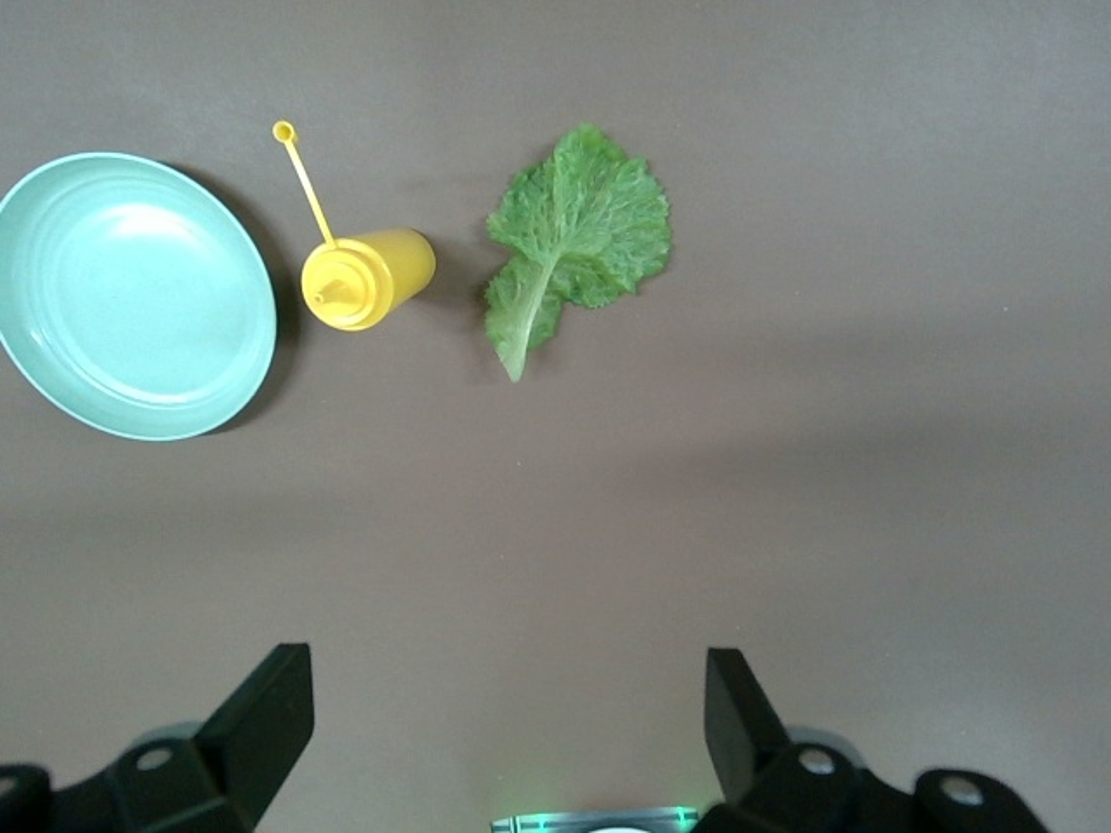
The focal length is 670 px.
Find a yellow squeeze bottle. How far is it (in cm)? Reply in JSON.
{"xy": [356, 278], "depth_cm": 33.4}
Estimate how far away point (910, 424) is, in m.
0.516
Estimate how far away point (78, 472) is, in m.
0.527
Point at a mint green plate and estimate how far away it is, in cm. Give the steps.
Pixel: (141, 320)
Edges: (138, 158), (138, 438)
Apparent span = 438 - 158 = 280 px
True span ~ 19.6 cm
Depth = focal length * true span / apparent span = 670 * 19.6 / 280 = 46.9 cm
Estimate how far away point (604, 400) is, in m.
0.510
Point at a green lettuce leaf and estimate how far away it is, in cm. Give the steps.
Pixel: (580, 216)
Edges: (486, 299), (650, 176)
Apparent span = sqrt((650 - 486)**2 + (299 - 176)**2) = 205 px
True span ~ 13.9 cm
Depth = focal length * true span / apparent span = 670 * 13.9 / 205 = 45.4 cm
